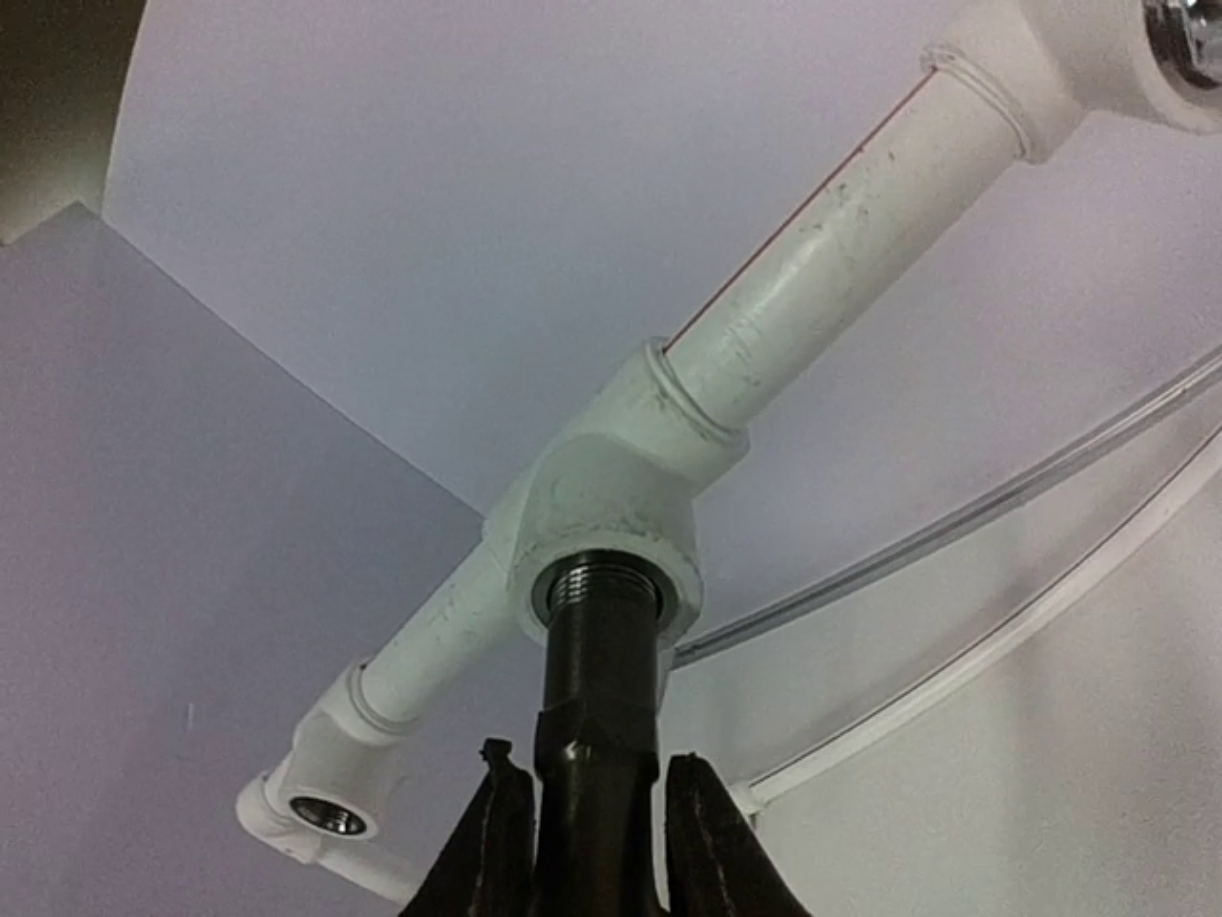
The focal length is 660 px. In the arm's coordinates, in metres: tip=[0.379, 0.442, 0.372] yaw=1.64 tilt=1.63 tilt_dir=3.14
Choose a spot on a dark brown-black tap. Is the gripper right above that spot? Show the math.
Dark brown-black tap: pixel (602, 669)
Where the gripper would land: (611, 789)
Offset right in the picture: about 0.010 m
Offset up in the picture: about 0.013 m
Picture right, in the arm's axes = (cos(yaw), sin(yaw)) = (cos(1.64), sin(1.64)) = (-0.069, 0.998)
Picture up, in the arm's axes = (-sin(yaw), cos(yaw)) = (-0.998, -0.069)
Move = offset right * picture right + offset up * picture up = 0.010 * (-0.069, 0.998) + 0.013 * (-0.998, -0.069) = (-0.014, 0.009) m
Goal = tip + move = (0.379, 0.442) + (-0.014, 0.009) = (0.365, 0.451) m
Distance to move = sqrt((-0.014)^2 + 0.009^2) = 0.017 m
Lined up (within 0.02 m)? 0.017 < 0.02, so yes
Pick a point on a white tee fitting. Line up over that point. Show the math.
White tee fitting: pixel (602, 497)
Where the gripper would land: (611, 789)
Offset right in the picture: about 0.023 m
Offset up in the picture: about 0.044 m
Picture right, in the arm's axes = (cos(yaw), sin(yaw)) = (cos(1.64), sin(1.64)) = (-0.069, 0.998)
Picture up, in the arm's axes = (-sin(yaw), cos(yaw)) = (-0.998, -0.069)
Move = offset right * picture right + offset up * picture up = 0.023 * (-0.069, 0.998) + 0.044 * (-0.998, -0.069) = (-0.045, 0.020) m
Goal = tip + move = (0.379, 0.442) + (-0.045, 0.020) = (0.334, 0.462) m
Distance to move = sqrt((-0.045)^2 + 0.020^2) = 0.049 m
Lined up to begin with (within 0.02 m)? 0.049 >= 0.02, so no
